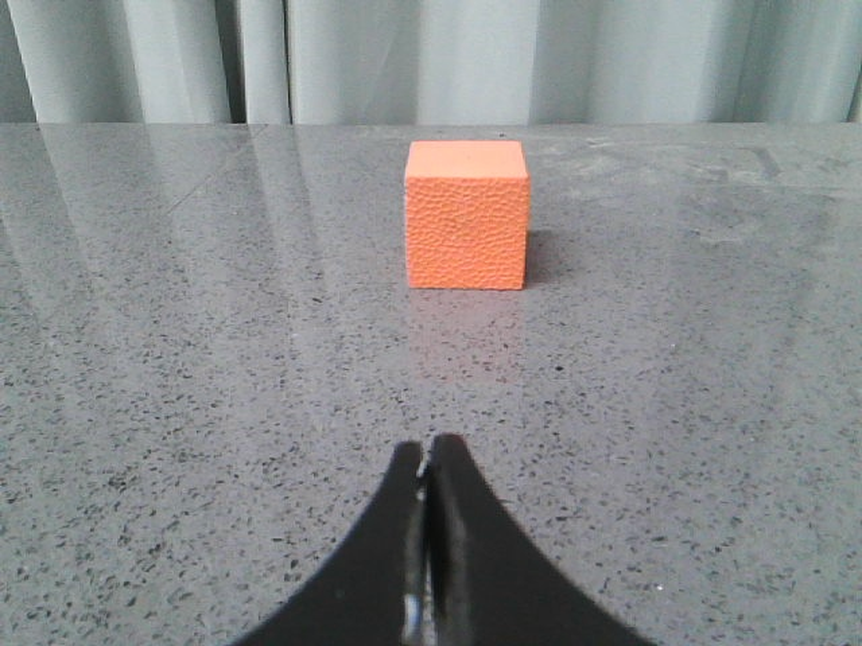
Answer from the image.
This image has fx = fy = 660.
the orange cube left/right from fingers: Right: 15 mm.
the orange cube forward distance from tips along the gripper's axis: 216 mm.
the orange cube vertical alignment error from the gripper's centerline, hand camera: Up: 1 mm.
